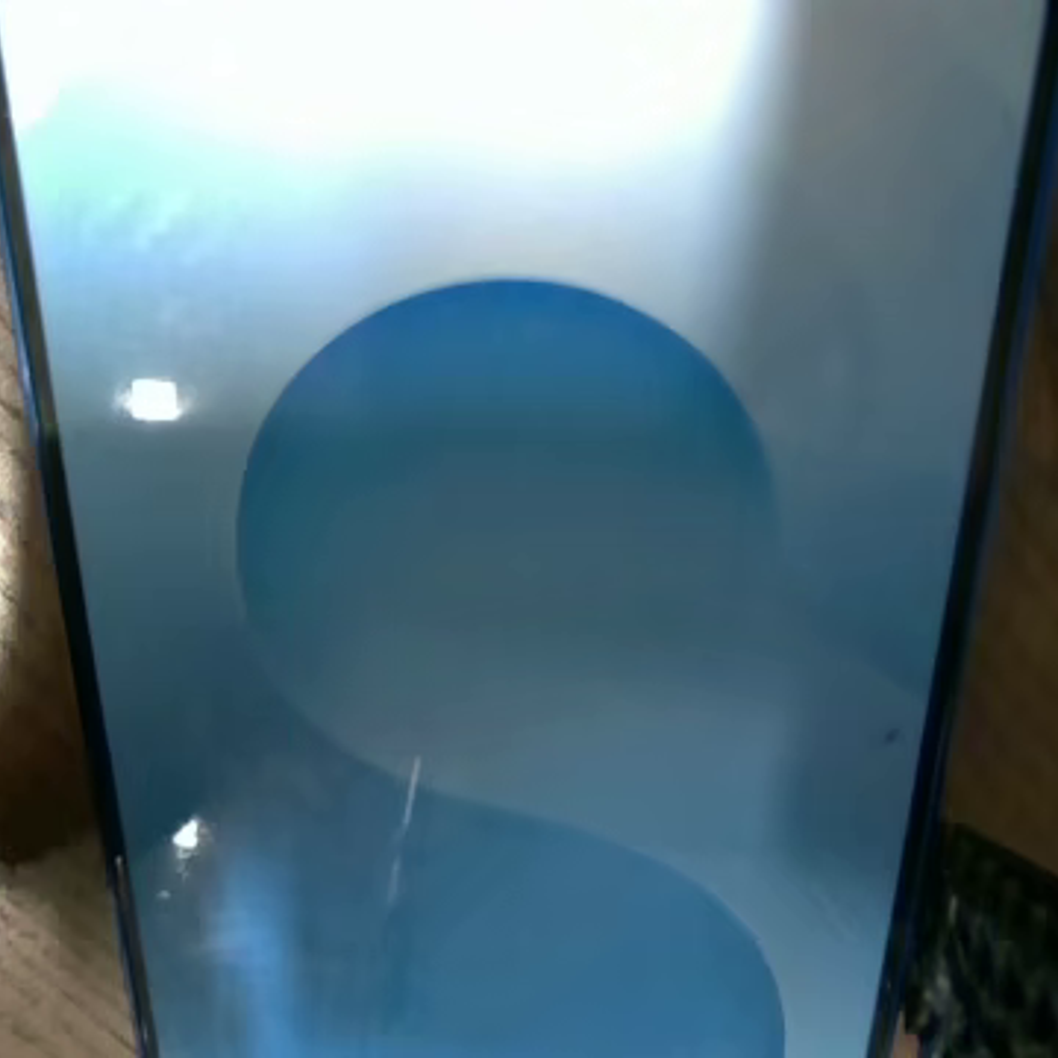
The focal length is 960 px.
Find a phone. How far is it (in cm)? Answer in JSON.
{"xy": [524, 289], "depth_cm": 7.7}
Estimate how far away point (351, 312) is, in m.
0.079
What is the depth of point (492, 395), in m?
0.080
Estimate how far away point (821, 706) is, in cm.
9.0
